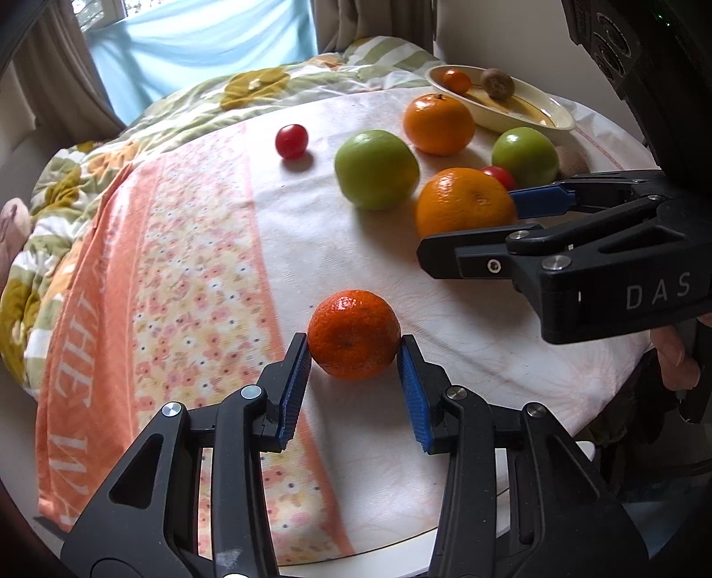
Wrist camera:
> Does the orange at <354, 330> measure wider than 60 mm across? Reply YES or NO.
NO.
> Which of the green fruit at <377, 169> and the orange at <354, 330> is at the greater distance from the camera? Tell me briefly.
The green fruit, I'd say.
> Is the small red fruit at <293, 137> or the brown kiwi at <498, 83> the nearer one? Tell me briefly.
It's the small red fruit.
